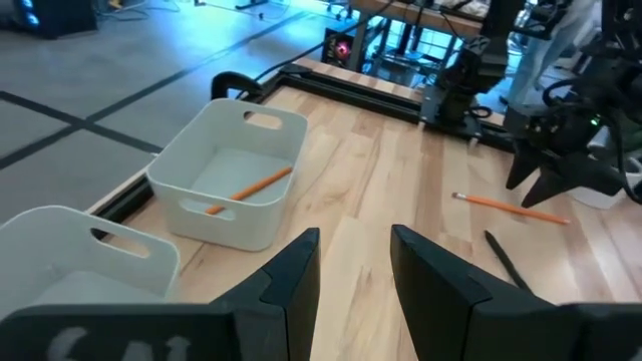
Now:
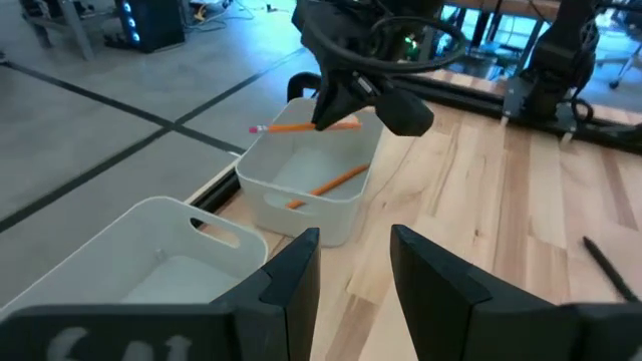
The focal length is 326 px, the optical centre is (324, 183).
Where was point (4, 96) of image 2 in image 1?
out of view
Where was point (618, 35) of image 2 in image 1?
[516, 53]
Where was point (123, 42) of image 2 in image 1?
[17, 25]
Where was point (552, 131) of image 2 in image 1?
[461, 136]
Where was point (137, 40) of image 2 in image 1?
[35, 23]
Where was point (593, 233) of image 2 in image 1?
[492, 227]
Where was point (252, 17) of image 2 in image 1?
[178, 10]
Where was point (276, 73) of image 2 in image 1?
[205, 71]
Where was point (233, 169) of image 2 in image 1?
[144, 175]
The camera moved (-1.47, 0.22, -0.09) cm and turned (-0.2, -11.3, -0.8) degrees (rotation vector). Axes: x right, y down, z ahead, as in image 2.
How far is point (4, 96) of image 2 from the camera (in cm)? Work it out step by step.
Match in image 1: out of view, so can't triangulate
Depth by eye: about 222.6 cm
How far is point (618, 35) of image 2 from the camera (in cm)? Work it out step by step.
Match in image 1: (516, 53)
Lens distortion: small
Corrected for the turn = (516, 53) rotated by (0.2, 11.3, 0.8) degrees = (618, 35)
Shift in x = 618 - 618 = 0 px, too small to triangulate
Depth by eye: about 317.0 cm
